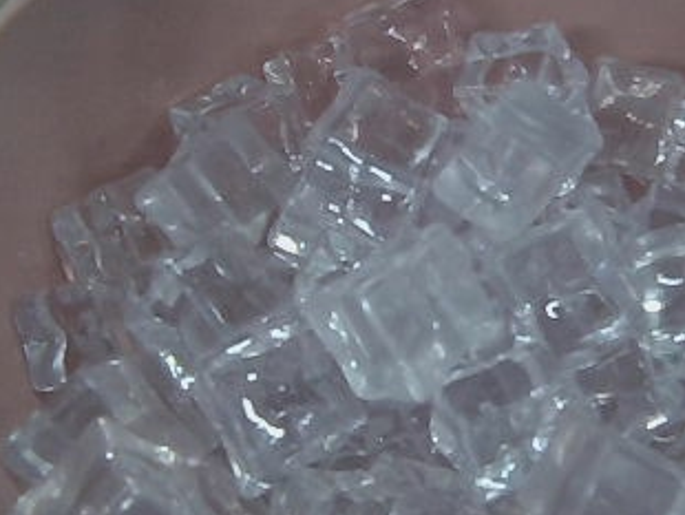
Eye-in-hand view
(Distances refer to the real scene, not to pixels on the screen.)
Query: Distance, the point at column 469, row 467 to the point at column 197, row 146? Roughly is fine.
Result: 0.09m
Query: Distance, the point at column 56, row 76 to the point at column 608, row 202? Roughly is fine.
Result: 0.12m
Query: Distance, the point at column 365, row 34 to the point at column 270, row 135? Roughly is fine.
Result: 0.04m
